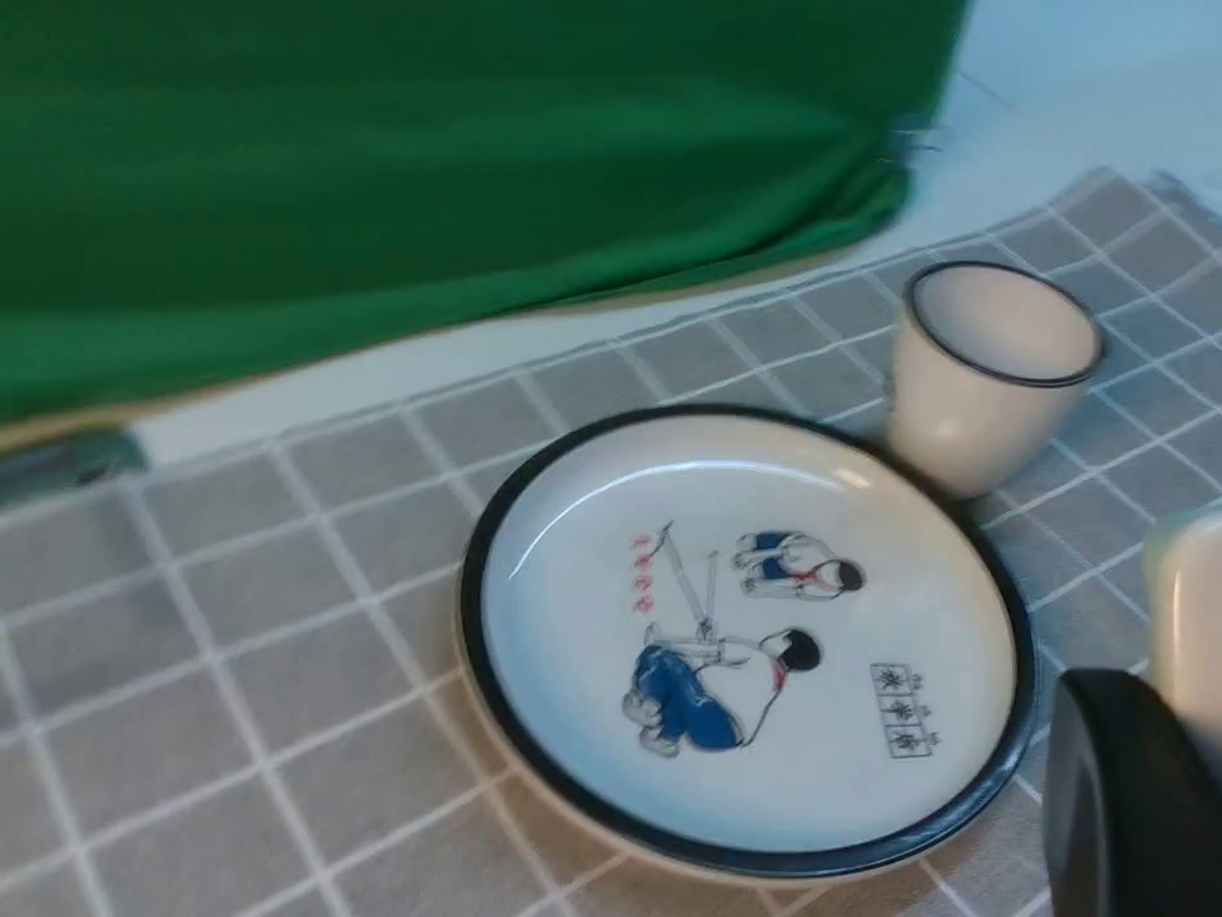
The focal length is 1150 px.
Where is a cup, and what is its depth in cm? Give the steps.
Pixel: (985, 322)
Edges: (906, 461), (1040, 278)
Apparent size = √((1040 − 906)² + (461 − 278)²) = 227 px
Real size ≈ 9.1 cm
Depth = focal length × real size / apparent size = 1150 × 9.1 / 227 = 46.1 cm
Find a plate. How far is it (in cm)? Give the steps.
Pixel: (747, 645)
Edges: (460, 630), (1033, 657)
Apparent size = √((1033 − 460)² + (657 − 630)²) = 574 px
Real size ≈ 18.8 cm
Depth = focal length × real size / apparent size = 1150 × 18.8 / 574 = 37.7 cm
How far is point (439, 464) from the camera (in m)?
0.423
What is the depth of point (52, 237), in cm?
36.1
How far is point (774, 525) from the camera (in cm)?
43.0
